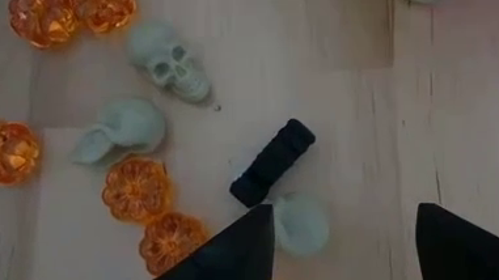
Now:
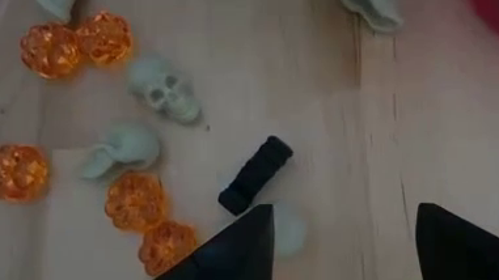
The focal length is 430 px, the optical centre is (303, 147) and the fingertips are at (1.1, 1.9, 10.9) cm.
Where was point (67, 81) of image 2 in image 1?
[61, 51]
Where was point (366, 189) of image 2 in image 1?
[396, 180]
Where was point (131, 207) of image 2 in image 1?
[132, 196]
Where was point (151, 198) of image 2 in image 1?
[154, 186]
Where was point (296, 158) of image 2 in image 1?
[319, 145]
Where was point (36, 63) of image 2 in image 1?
[26, 30]
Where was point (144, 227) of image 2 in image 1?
[146, 218]
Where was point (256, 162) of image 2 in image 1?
[273, 149]
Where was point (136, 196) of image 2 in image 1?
[138, 184]
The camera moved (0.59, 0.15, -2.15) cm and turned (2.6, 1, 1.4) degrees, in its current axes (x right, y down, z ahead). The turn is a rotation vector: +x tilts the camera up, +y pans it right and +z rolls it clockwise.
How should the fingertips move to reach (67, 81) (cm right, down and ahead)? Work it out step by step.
Match in image 1: (61, 51)
Lens distortion: small
Corrected for the turn = (61, 51) rotated by (-2.6, -1, -1.4) degrees = (51, 76)
Shift in x = 51 - 67 = -16 px
Pixels from centre = 51 - 303 = -252 px
Depth = (focal length · move right - pixels from centre · move ahead) / shift = (430 · 0.59 - (-252) · (-2.15)) / (-16) = (253.7 - 541.8) / (-16) = -288.1 / (-16) = 18.0 cm
Right of the camera = (x - centre x) · depth / focal length = (67 - 303) · 18.0 / 430 = -9.9 cm
Down from the camera = (y - centre y) · depth / focal length = (81 - 147) · 18.0 / 430 = -2.8 cm
Offset = (right, down, depth) - fingertips = (-9.9, -2.8, 18.0) - (1.1, 1.9, 10.9) = (-11.0, -4.7, 7.1) cm
Between the fingers? no
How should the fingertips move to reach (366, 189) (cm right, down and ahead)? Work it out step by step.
Match in image 1: (396, 180)
Lens distortion: small
Corrected for the turn = (396, 180) rotated by (-2.6, -1, -1.4) degrees = (390, 197)
Shift in x = 390 - 366 = 24 px
Pixels from centre = 390 - 303 = 87 px
Depth = (focal length · move right - pixels from centre · move ahead) / shift = (430 · 0.59 - 87 · (-2.15)) / 24 = (253.7 - (-187.05)) / 24 = 440.75 / 24 = 18.4 cm
Right of the camera = (x - centre x) · depth / focal length = (366 - 303) · 18.4 / 430 = 2.7 cm
Down from the camera = (y - centre y) · depth / focal length = (189 - 147) · 18.4 / 430 = 1.8 cm
Offset = (right, down, depth) - fingertips = (2.7, 1.8, 18.4) - (1.1, 1.9, 10.9) = (1.6, -0.1, 7.5) cm
Between the fingers? no
